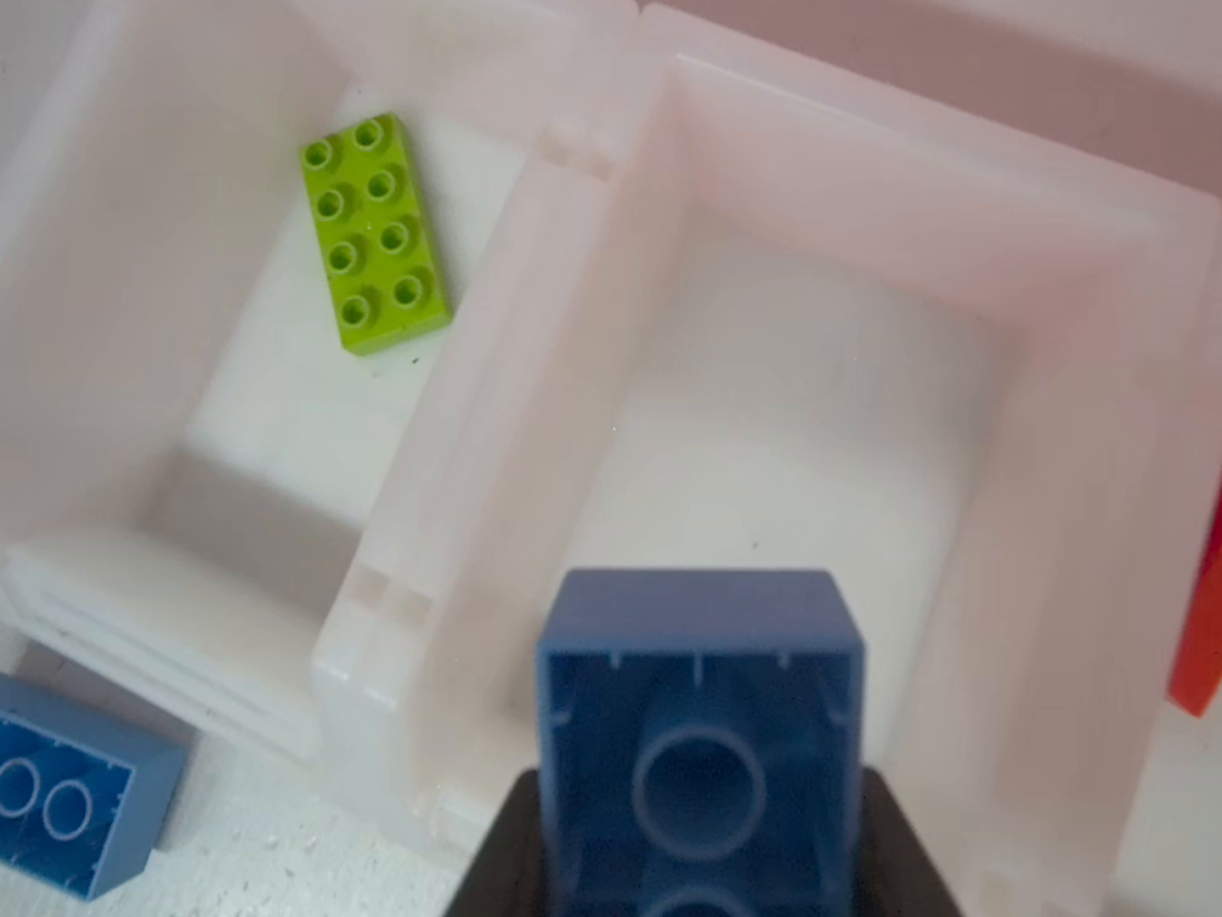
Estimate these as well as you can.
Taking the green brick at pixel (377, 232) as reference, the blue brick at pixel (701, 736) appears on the right side in the photo.
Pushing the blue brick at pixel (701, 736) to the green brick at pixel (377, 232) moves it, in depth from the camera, farther
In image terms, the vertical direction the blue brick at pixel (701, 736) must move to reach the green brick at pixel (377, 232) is up.
